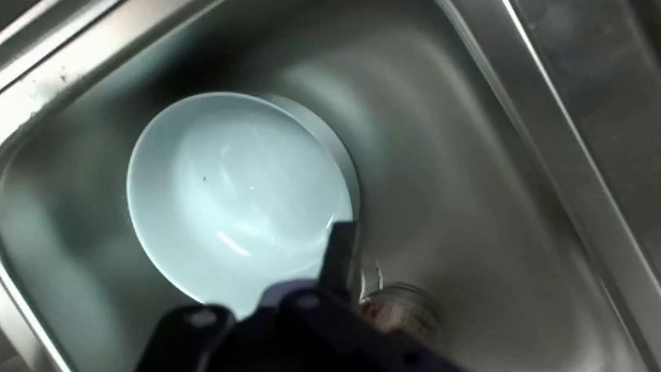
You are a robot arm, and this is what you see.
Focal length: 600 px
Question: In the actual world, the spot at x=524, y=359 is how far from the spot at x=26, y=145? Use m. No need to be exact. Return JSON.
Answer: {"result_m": 0.40}

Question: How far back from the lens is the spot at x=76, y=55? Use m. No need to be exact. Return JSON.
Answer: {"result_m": 0.37}

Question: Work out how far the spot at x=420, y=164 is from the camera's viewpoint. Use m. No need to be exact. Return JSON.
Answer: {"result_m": 0.47}

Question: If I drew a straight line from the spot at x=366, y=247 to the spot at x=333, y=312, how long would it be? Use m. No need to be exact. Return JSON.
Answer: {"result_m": 0.40}

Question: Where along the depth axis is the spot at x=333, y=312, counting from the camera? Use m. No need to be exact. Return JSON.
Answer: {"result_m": 0.11}

